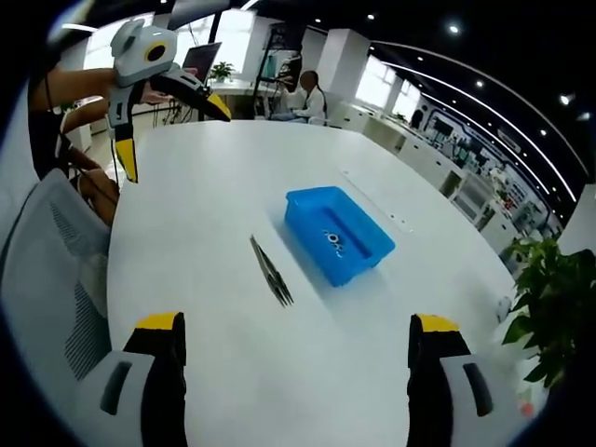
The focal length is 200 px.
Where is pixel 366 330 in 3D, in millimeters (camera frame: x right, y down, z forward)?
(92, 140, 232)

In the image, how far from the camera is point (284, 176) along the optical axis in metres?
0.455

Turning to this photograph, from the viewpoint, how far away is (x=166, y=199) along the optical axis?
11.91 inches

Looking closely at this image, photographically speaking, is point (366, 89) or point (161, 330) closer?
point (161, 330)

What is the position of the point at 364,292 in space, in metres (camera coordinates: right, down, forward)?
(0.099, 0.100, 0.278)

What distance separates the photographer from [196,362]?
0.152m

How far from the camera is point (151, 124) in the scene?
212.9 cm

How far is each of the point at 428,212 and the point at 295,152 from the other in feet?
1.586

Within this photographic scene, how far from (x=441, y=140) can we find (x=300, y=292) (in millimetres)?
5121

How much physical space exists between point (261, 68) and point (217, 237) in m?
1.882

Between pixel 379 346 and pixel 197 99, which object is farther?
pixel 379 346

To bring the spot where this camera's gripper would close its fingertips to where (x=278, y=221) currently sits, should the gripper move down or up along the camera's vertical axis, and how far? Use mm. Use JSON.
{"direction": "up", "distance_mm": 73}

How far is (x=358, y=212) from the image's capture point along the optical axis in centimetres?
34.4

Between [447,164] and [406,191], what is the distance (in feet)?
6.288

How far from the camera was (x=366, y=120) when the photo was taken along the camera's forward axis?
2610 mm

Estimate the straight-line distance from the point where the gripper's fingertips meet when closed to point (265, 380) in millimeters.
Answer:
114

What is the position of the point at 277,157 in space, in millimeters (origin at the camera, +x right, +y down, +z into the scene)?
(-62, -193, 520)

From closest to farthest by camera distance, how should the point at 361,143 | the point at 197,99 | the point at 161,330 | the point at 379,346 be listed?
the point at 161,330
the point at 197,99
the point at 379,346
the point at 361,143

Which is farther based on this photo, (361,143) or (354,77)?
(354,77)

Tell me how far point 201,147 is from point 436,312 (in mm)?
681

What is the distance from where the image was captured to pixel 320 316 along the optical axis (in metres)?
0.235

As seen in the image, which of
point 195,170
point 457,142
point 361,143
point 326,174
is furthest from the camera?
point 457,142

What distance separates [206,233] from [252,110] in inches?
80.84

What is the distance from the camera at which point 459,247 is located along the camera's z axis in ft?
1.548

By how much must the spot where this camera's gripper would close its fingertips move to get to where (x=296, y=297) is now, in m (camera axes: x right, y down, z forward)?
(-0.008, 0.030, 0.121)

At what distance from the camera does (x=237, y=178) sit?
40.2 centimetres

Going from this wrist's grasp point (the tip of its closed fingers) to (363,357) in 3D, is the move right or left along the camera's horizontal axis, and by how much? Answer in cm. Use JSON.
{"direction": "right", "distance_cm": 7.8}
